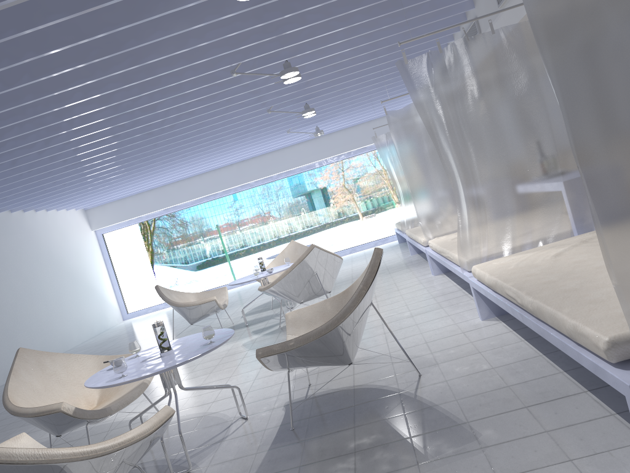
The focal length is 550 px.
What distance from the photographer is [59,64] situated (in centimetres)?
371

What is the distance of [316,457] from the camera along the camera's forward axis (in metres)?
2.43

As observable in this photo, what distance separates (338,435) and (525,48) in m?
2.74

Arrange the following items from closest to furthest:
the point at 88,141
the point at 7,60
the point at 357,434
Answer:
1. the point at 357,434
2. the point at 7,60
3. the point at 88,141

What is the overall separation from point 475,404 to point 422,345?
112 cm

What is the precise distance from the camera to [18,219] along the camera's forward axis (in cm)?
905

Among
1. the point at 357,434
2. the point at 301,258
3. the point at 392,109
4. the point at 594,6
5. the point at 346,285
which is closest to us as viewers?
the point at 594,6

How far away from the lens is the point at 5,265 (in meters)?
8.39

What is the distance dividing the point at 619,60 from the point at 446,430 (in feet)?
5.11

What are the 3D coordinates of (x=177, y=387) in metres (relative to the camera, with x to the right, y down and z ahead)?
(-1.12, 1.23, 4.46)

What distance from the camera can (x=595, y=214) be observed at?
1544 mm

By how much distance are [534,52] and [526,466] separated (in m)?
2.77

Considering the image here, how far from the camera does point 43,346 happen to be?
28.6 feet

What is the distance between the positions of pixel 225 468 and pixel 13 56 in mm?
2752

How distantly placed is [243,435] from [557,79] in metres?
2.34

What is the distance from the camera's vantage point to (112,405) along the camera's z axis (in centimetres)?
318

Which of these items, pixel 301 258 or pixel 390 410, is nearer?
pixel 390 410

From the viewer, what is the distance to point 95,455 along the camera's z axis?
1.82 metres

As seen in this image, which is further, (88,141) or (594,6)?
(88,141)

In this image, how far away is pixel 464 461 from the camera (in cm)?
202

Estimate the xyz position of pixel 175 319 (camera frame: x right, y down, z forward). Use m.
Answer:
(-2.34, 1.38, 9.12)

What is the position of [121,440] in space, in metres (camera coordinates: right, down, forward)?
(-0.68, 0.71, 1.90)

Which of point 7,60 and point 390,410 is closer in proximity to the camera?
point 390,410
